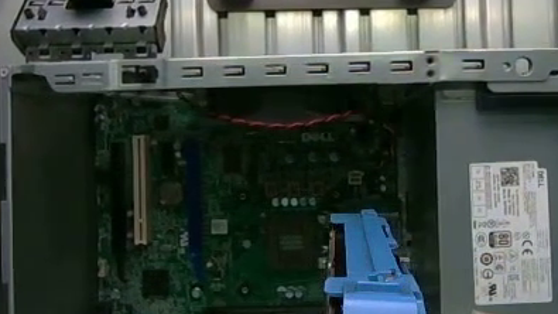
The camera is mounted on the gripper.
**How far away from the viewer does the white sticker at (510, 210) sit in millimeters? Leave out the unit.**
306

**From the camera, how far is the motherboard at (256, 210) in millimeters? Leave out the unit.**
448

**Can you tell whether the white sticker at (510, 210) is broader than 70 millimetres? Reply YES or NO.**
NO.

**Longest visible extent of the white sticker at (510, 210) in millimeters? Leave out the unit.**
77

